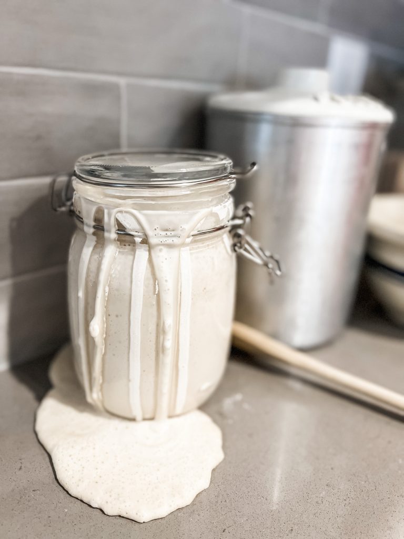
What is the maximum extent of the glass jar lid at (152, 167), in millimeters? 98 mm.
real length of the stainless steel canister at (301, 202), in millimeters? 191 mm.
The starter overflowing jar at (152, 279) — how long is it, in millimeters? 167 mm.
Give me the width of the starter overflowing jar at (152, 279), please. In millimeters, please. 105 mm.
